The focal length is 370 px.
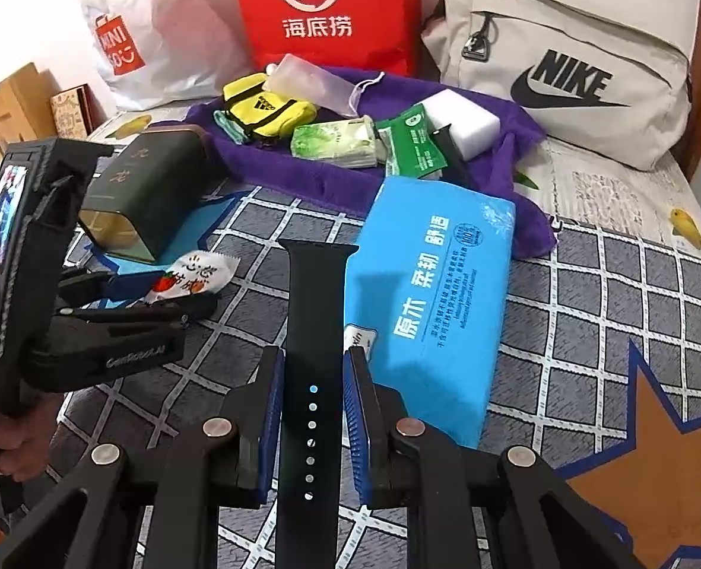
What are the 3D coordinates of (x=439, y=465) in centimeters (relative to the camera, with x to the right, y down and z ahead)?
(2.0, 3.9, 7.0)

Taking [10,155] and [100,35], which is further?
[100,35]

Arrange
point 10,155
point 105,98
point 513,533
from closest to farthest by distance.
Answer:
point 513,533, point 10,155, point 105,98

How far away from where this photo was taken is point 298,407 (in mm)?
116

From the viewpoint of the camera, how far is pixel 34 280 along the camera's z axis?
10.1 centimetres

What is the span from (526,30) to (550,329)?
1.046 feet

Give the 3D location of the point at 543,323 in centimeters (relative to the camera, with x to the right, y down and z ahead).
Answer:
(12.8, 2.7, 21.8)

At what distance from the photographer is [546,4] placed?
10.77 inches

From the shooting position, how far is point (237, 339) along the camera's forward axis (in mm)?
227

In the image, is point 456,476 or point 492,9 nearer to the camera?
point 456,476

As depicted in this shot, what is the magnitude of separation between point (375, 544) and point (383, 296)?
0.13 m

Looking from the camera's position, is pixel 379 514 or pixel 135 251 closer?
pixel 379 514

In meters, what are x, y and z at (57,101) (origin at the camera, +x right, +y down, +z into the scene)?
(-0.763, -0.478, 0.638)

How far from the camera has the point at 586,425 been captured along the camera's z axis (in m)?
0.17

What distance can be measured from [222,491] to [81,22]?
949 mm

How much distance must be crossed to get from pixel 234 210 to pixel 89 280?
0.14 meters

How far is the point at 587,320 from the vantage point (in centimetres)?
21.4

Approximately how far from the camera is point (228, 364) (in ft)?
0.70

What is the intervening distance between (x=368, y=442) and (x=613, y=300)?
9.32 inches

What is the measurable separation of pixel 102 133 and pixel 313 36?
363mm

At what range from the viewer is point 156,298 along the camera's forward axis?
0.773ft

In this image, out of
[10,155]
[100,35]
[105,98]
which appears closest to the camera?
[10,155]

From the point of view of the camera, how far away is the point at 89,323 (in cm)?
13.8
